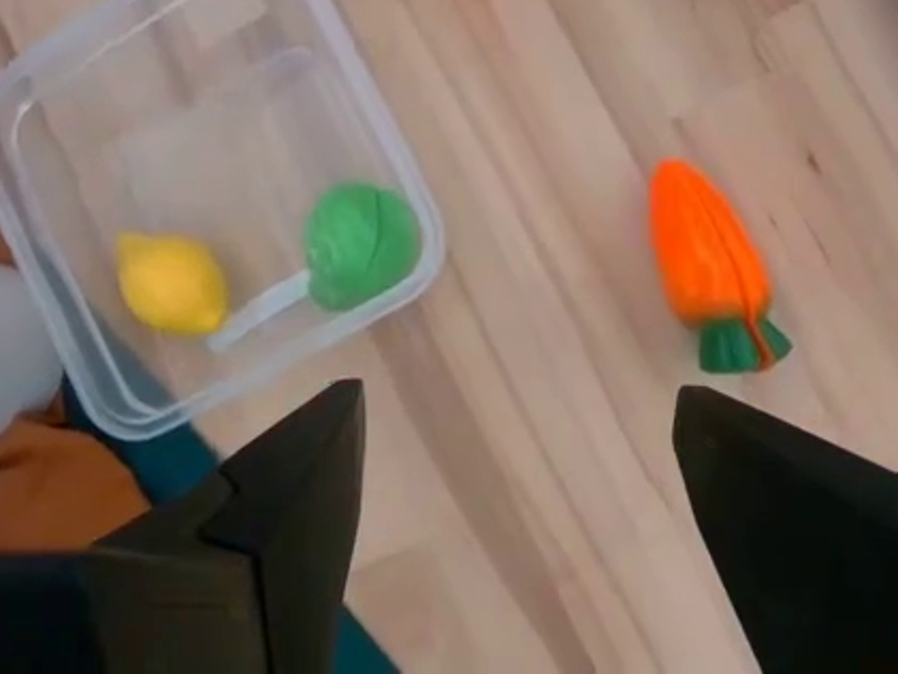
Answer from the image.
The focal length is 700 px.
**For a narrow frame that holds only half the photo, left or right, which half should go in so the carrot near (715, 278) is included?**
right

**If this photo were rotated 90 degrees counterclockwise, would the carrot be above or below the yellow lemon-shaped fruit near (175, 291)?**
above

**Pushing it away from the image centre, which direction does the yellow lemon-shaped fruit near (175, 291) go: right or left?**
left

